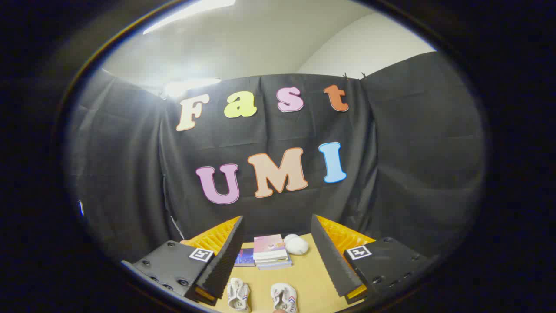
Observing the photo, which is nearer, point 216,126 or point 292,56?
point 216,126

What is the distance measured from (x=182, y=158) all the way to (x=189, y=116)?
370 mm

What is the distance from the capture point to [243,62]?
5.149 ft

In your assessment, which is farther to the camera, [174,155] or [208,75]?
[208,75]

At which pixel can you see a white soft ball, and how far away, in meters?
[297,245], 0.592 meters

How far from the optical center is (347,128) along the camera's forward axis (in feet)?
3.348

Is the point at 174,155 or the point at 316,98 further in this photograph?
the point at 316,98

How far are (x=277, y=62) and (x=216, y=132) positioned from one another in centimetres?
181.6

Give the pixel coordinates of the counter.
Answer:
(310, 271)

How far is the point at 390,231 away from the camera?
0.739m

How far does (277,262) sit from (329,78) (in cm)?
159.8

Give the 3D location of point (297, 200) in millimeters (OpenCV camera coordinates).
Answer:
(106, 299, 927)

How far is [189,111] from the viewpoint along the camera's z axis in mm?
887

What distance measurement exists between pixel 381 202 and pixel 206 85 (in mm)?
1828

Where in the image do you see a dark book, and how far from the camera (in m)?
(245, 257), 0.569 m

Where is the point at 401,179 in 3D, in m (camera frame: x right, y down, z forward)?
(0.865, 0.147, 0.748)

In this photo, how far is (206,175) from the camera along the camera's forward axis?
88.1 cm

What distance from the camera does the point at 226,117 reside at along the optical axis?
2.991 feet

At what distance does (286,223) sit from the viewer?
2.988 feet

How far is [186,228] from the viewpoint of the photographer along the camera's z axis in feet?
2.605
